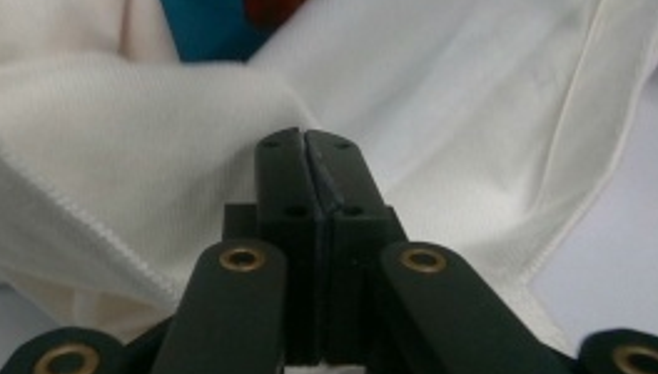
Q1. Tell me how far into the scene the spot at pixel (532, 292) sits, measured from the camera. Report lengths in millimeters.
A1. 172 millimeters.

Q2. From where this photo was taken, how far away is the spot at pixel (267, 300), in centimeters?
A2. 6.8 centimeters.

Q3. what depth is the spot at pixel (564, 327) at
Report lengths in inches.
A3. 6.7 inches.

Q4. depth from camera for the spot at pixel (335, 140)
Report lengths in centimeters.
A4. 11.7 centimeters.

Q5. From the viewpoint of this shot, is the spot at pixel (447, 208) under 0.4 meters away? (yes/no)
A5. Yes.

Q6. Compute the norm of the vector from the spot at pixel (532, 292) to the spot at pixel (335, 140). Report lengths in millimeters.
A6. 91 millimeters.

